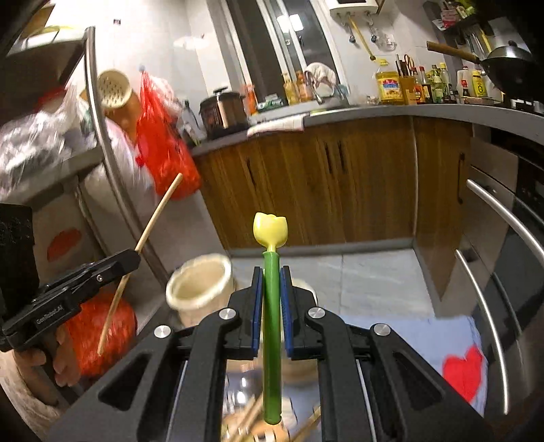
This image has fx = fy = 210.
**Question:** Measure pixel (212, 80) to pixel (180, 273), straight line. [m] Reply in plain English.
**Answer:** Roughly 1.520 metres.

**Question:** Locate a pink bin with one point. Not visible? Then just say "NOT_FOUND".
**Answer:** NOT_FOUND

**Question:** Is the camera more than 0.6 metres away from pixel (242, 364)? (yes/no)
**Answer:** no

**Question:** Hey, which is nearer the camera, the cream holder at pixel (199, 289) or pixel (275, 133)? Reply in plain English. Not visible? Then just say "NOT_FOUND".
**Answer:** The cream holder at pixel (199, 289) is the nearer one.

